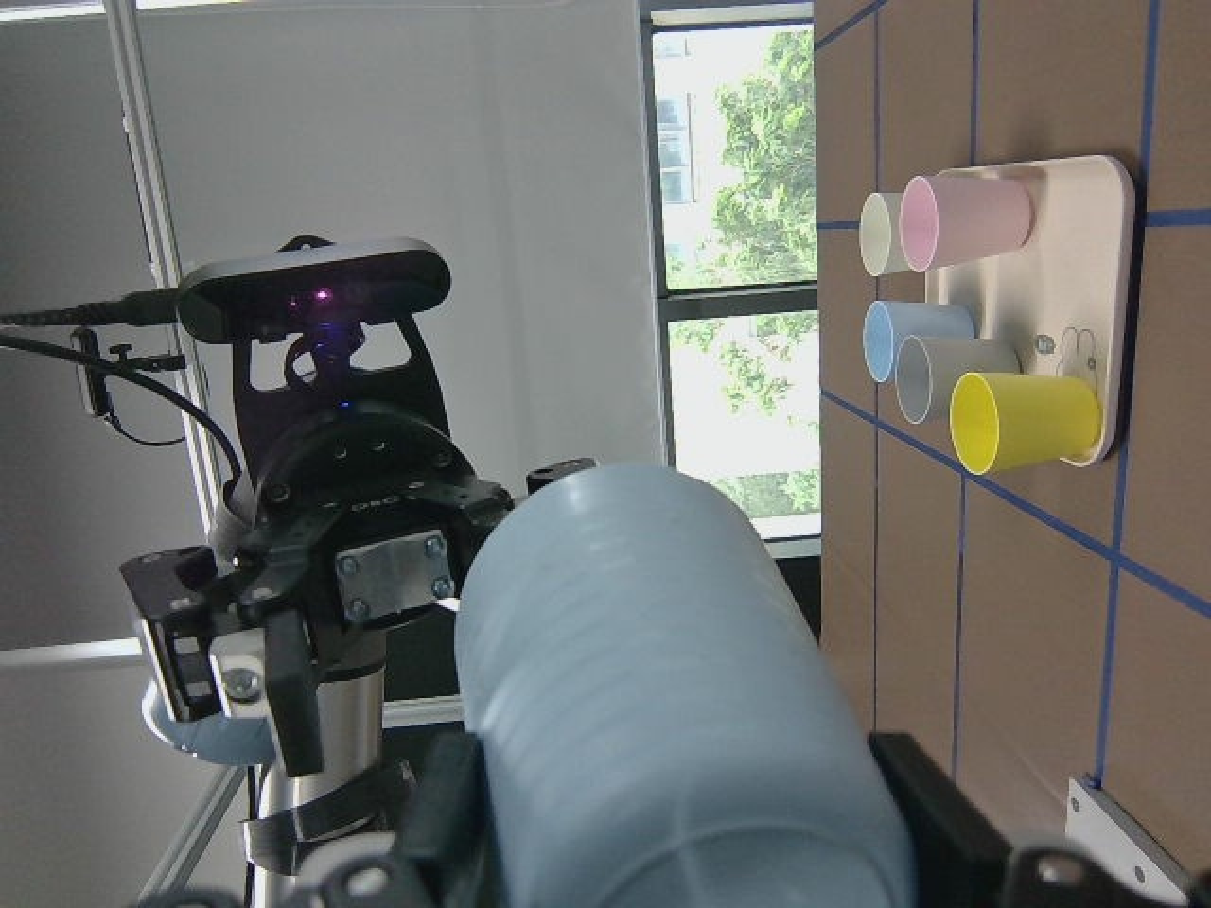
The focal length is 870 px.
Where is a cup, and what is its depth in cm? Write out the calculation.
Pixel: (1011, 420)
Edge pixels: (1025, 375), (1025, 464)
Span in pixels = 464 - 375 = 89 px
Physical span ≈ 6.4 cm
Depth = focal length · physical span / span in pixels = 870 · 6.4 / 89 = 62.6 cm
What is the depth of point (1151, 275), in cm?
56.8
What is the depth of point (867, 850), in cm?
10.9
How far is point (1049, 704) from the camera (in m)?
0.752
